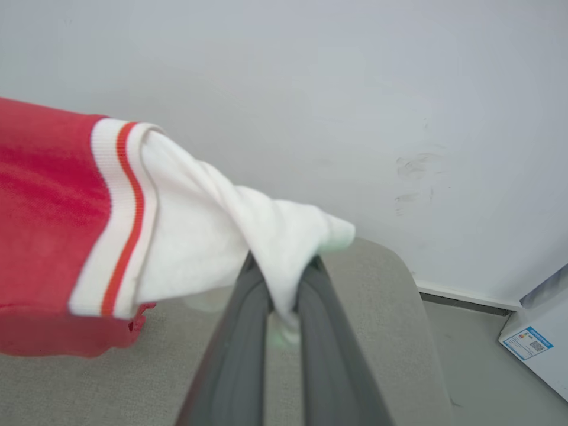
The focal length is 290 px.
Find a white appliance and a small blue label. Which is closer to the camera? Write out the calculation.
White appliance: pixel (565, 335), depth ~ 70.0 cm
Small blue label: pixel (526, 344), depth ~ 77.6 cm
Depths: 70.0 < 77.6
Answer: white appliance
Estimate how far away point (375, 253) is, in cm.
55.5
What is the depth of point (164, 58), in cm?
53.4
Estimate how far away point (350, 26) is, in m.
0.467
